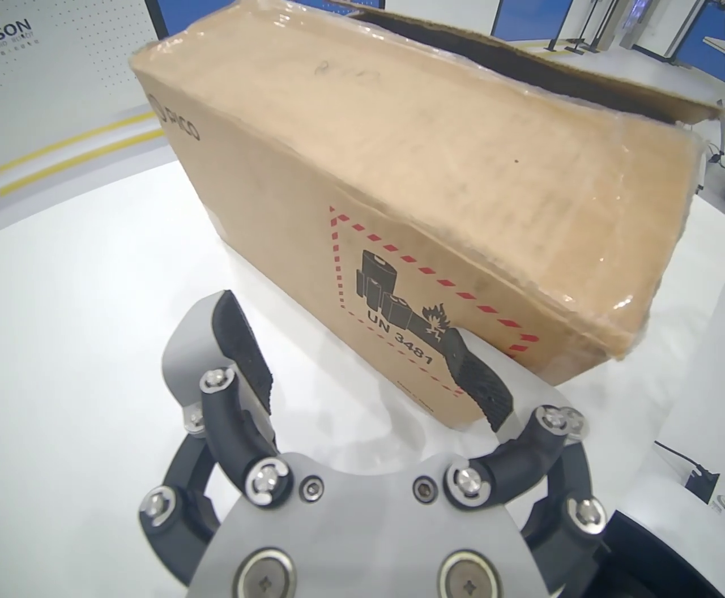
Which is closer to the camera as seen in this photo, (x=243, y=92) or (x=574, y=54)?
(x=243, y=92)

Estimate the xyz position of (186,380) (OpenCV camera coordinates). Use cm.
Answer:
(-5.7, 2.5, 8.2)

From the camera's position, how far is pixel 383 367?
20.4 cm

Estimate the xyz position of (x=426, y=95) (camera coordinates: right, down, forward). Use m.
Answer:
(0.026, -0.091, 0.118)

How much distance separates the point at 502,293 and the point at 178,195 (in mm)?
401

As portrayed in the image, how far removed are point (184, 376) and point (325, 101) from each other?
0.125 m

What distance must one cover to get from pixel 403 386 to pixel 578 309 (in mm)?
147

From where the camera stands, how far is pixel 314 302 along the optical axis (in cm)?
21.5

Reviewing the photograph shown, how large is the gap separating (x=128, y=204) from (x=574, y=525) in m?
0.466

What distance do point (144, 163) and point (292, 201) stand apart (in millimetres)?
1836

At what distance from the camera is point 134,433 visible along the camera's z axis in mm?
191

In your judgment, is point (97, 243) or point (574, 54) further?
point (574, 54)

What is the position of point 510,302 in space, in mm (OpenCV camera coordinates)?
(44, 1, 83)

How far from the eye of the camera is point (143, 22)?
4.059 feet

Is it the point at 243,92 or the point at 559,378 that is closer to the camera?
the point at 559,378

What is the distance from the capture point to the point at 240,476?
60 mm

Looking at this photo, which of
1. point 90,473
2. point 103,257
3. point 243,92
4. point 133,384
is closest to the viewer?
point 243,92

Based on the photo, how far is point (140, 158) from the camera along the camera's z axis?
1.404 metres

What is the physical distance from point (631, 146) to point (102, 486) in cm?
35.7

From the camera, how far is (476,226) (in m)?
0.086

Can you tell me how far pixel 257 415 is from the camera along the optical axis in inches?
3.19

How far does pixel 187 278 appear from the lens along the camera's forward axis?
10.53 inches

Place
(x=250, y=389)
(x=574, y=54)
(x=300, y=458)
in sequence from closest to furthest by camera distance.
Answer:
(x=300, y=458) → (x=250, y=389) → (x=574, y=54)
